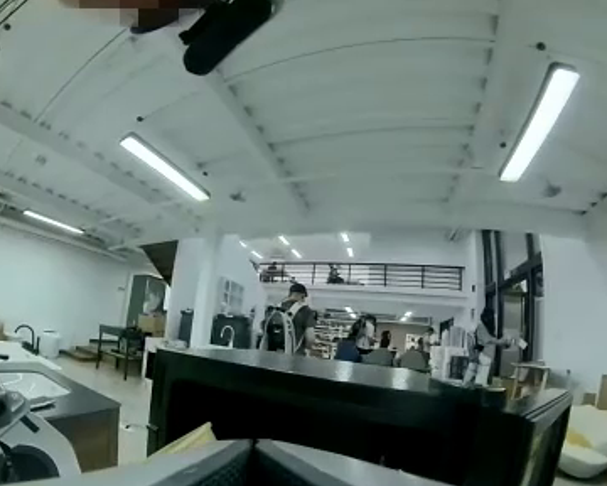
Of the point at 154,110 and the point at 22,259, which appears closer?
the point at 154,110

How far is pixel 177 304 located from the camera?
3.917 metres

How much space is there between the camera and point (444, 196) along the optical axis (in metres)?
3.134

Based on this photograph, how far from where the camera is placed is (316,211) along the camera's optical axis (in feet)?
12.482

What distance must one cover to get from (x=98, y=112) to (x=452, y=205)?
399.4 centimetres

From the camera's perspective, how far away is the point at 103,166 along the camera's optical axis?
8.728ft

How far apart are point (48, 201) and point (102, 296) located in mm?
2208

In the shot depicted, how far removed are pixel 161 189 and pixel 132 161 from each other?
69.6 cm

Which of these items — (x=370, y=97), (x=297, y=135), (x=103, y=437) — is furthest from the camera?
(x=297, y=135)

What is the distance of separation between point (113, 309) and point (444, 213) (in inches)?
239.25

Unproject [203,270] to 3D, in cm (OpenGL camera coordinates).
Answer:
(-158.5, -39.6, -383.9)

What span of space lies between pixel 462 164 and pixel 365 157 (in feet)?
3.281

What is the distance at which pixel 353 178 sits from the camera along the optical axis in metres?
3.052

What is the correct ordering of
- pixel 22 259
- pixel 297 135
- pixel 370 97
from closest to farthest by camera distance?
pixel 370 97, pixel 297 135, pixel 22 259

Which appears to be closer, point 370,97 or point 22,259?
point 370,97

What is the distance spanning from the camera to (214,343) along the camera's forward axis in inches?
138.28

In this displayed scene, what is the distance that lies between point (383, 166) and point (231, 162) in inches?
64.50

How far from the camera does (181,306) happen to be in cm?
392.6

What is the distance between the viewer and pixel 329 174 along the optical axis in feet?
9.493

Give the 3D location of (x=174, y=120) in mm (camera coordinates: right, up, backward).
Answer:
(-1153, 1220, -2233)

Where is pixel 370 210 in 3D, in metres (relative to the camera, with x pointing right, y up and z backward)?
(0.905, 0.461, -3.594)

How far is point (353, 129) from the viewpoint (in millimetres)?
2353

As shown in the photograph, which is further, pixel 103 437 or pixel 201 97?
pixel 201 97
